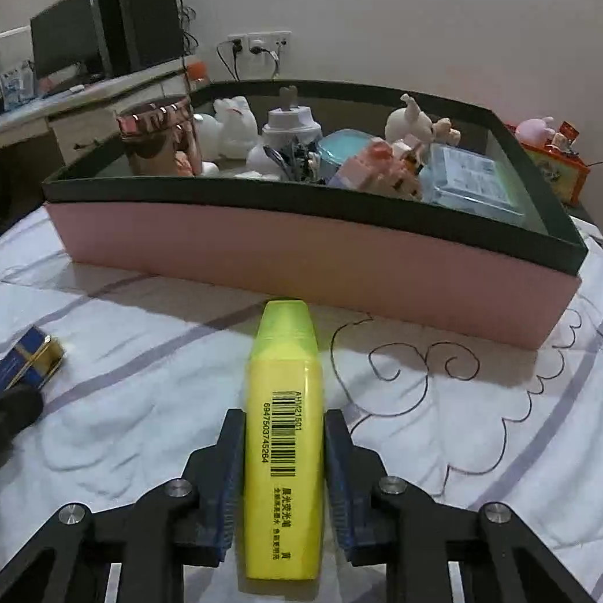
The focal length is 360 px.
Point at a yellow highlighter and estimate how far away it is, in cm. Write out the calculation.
Location: (283, 445)
Opposite edges: (245, 439), (322, 441)
Apparent size = sqrt((322 - 245)^2 + (441 - 439)^2) = 77 px
Actual size ≈ 2.2 cm
Depth = focal length * actual size / apparent size = 360 * 2.2 / 77 = 10.3 cm
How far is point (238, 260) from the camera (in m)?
0.158
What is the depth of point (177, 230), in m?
0.155
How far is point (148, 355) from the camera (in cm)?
14.7
